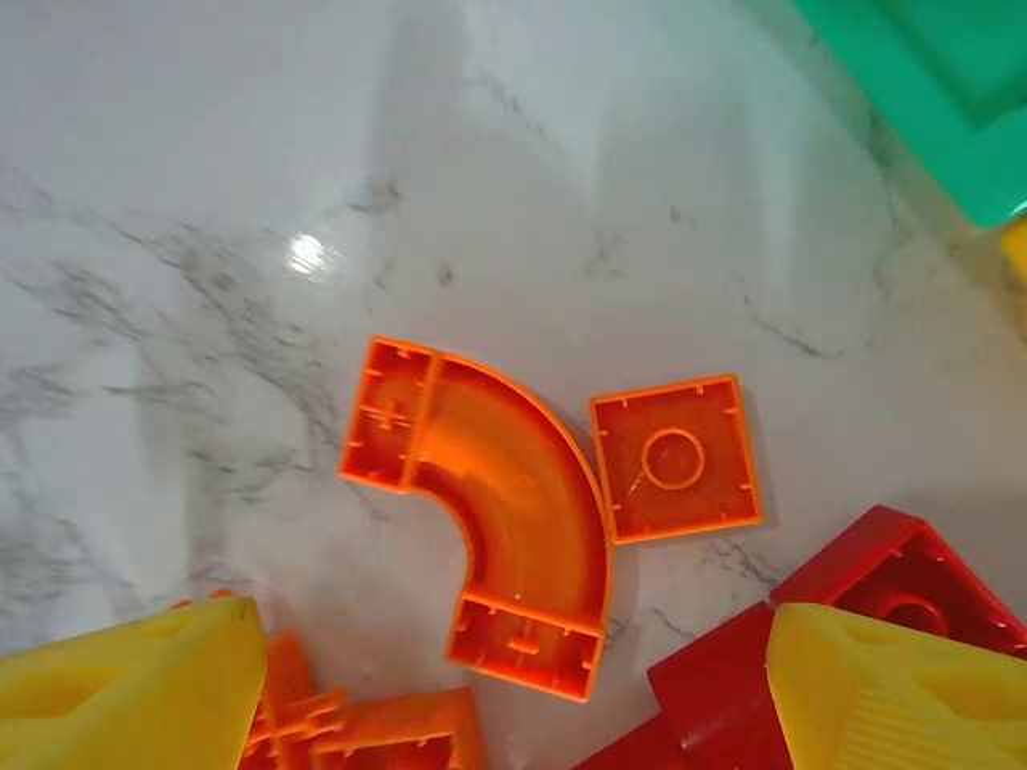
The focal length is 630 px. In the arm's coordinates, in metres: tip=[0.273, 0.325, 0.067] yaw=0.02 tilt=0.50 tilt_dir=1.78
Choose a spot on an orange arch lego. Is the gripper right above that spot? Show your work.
Orange arch lego: pixel (443, 429)
Where the gripper would land: (539, 567)
Offset right in the picture ≈ -0.020 m
Offset up in the picture ≈ 0.030 m
Picture right, in the arm's axes = (cos(yaw), sin(yaw)) = (cos(0.02), sin(0.02)) = (1.000, 0.020)
Picture up, in the arm's axes = (-sin(yaw), cos(yaw)) = (-0.020, 1.000)
Move = offset right × picture right + offset up × picture up = -0.020 × (1.000, 0.020) + 0.030 × (-0.020, 1.000) = (-0.021, 0.030) m
New position = tip + move = (0.273, 0.325) + (-0.021, 0.030) = (0.252, 0.355) m
Distance to move = √((-0.021)² + 0.030²) = 0.037 m
Lined up (within 0.02 m)? 0.037 ≥ 0.02, so no
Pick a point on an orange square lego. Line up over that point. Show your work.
Orange square lego: pixel (671, 441)
Where the gripper would land: (539, 567)
Offset right in the picture ≈ 0.029 m
Offset up in the picture ≈ 0.027 m
Picture right, in the arm's axes = (cos(yaw), sin(yaw)) = (cos(0.02), sin(0.02)) = (1.000, 0.020)
Picture up, in the arm's axes = (-sin(yaw), cos(yaw)) = (-0.020, 1.000)
Move = offset right × picture right + offset up × picture up = 0.029 × (1.000, 0.020) + 0.027 × (-0.020, 1.000) = (0.028, 0.028) m
New position = tip + move = (0.273, 0.325) + (0.028, 0.028) = (0.301, 0.353) m
Distance to move = √(0.028² + 0.028²) = 0.040 m
Lined up before moving (within 0.02 m)? 0.040 ≥ 0.02, so no
